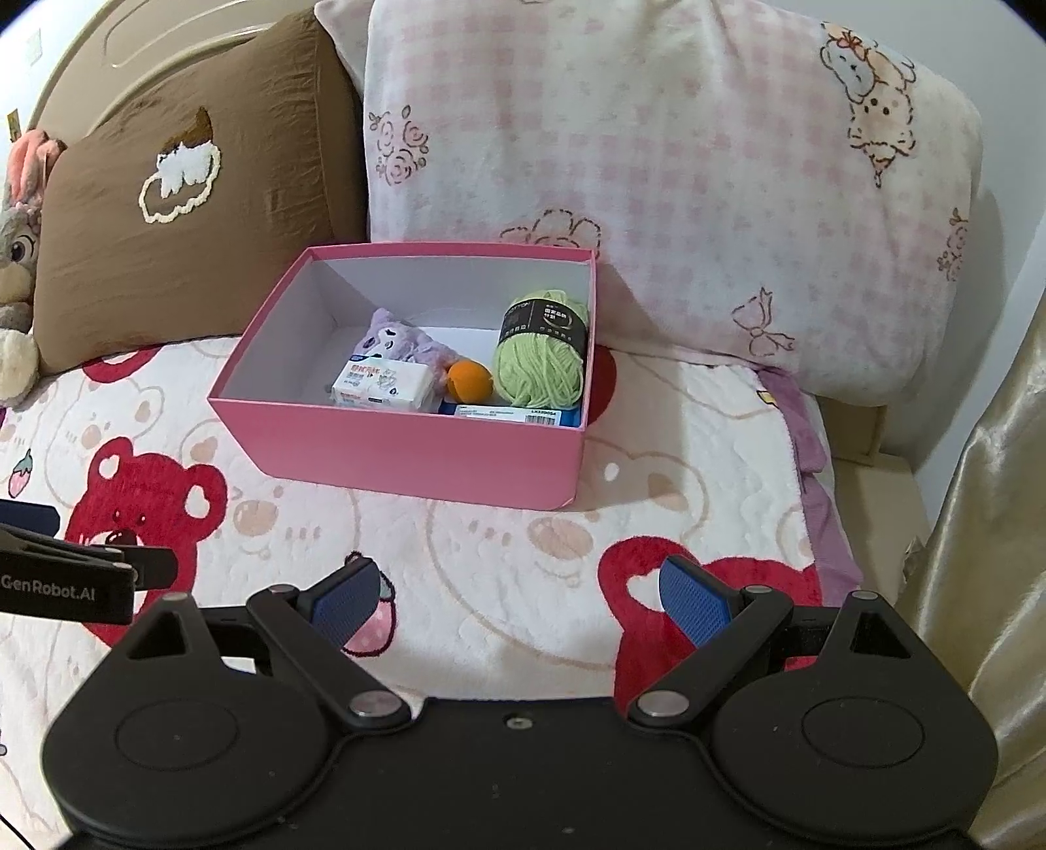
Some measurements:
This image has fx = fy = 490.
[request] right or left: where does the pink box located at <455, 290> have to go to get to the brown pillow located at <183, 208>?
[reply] Left
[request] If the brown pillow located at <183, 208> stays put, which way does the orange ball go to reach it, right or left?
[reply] Left
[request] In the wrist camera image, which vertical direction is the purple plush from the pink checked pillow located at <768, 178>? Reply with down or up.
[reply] Down
